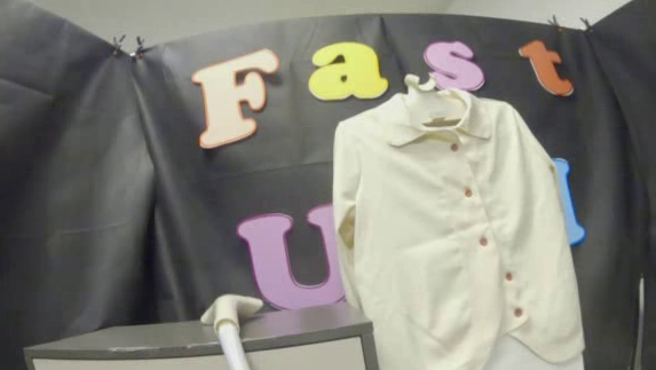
Measured from the camera, the cream button-up shirt at (457, 239) is 58.7 cm away.
Along the optical axis, pixel (123, 151) is offset behind pixel (503, 119) by 18.0 cm.
Between pixel (460, 211) and pixel (268, 254), the lens is nearest to pixel (460, 211).
Of pixel (574, 112) and pixel (447, 136), the one sitting further away is pixel (574, 112).
The range from the camera to pixel (471, 99) is 70.5 cm.
The distance from pixel (123, 151) to the cream button-up shirt at (457, 239) is 83.6 cm.
